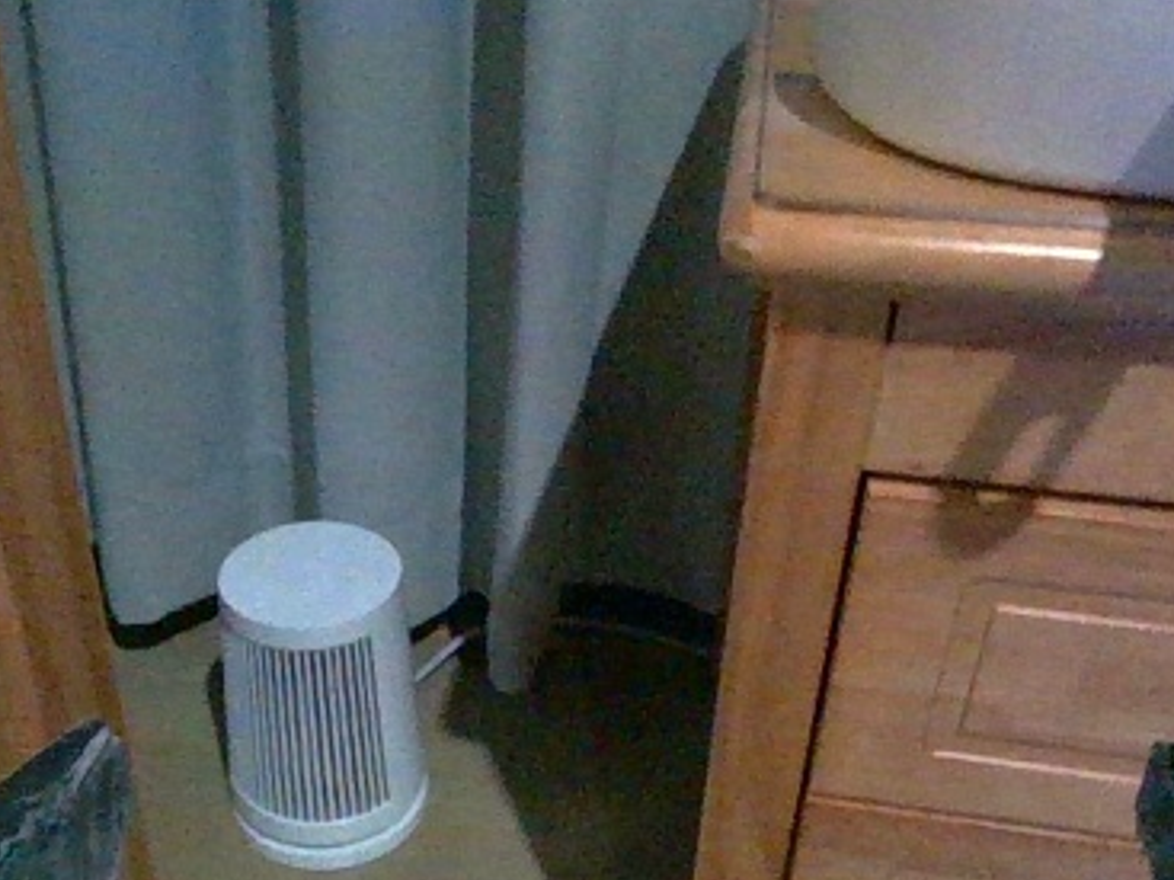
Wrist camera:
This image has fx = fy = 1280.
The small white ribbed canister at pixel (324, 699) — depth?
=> 77.4 cm.
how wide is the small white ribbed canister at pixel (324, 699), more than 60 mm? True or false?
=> True.
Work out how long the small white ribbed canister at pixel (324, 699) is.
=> Roughly 22.5 cm at its longest.
